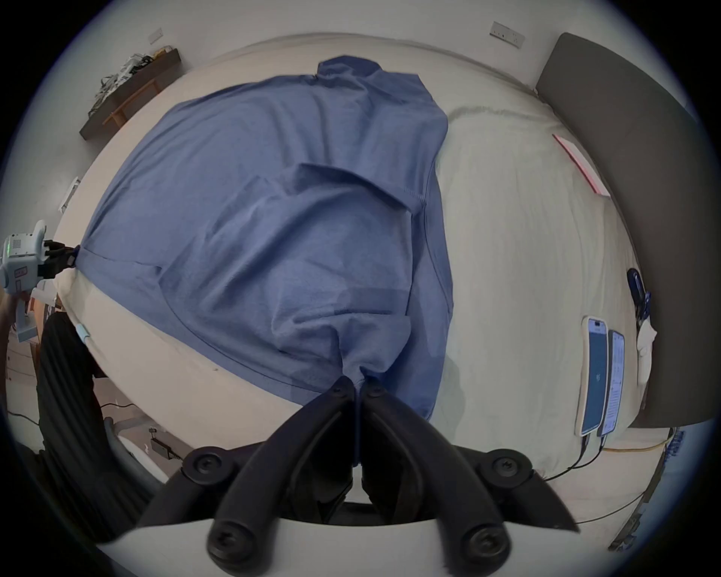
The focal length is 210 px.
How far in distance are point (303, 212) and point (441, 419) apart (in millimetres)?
201

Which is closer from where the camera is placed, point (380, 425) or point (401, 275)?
point (380, 425)

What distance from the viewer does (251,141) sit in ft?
0.677

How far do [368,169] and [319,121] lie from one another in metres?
0.118

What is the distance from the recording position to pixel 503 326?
6.29 inches

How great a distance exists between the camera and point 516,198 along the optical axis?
0.209 meters

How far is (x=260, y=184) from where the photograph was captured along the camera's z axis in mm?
178

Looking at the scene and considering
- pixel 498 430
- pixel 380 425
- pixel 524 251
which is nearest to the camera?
pixel 380 425

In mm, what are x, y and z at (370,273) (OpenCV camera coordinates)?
(8, -11, 158)

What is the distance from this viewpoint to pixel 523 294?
17.0 centimetres

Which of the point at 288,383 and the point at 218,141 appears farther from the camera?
the point at 218,141

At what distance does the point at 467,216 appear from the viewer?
0.631 ft

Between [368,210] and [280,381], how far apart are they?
155mm

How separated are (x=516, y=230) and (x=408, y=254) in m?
0.145

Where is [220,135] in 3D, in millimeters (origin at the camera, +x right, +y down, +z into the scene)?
(-204, -224, 212)

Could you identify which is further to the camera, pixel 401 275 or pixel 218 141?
pixel 218 141

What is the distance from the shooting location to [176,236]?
0.528 feet

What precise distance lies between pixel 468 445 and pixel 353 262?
0.604ft

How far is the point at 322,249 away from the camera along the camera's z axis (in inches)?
6.37

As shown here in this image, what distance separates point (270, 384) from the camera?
136 millimetres

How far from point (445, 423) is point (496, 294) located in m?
0.120

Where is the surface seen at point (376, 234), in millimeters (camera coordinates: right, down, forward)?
(13, -45, 172)

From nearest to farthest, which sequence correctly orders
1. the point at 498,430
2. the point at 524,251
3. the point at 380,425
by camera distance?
the point at 380,425 < the point at 498,430 < the point at 524,251
